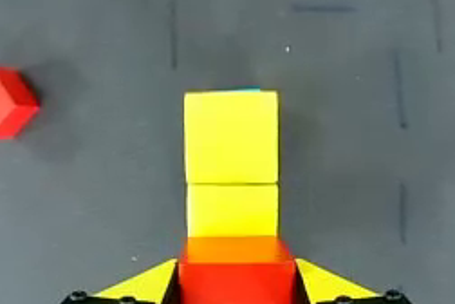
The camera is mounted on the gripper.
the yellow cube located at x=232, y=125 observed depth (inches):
4.8
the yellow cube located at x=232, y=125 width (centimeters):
3.0
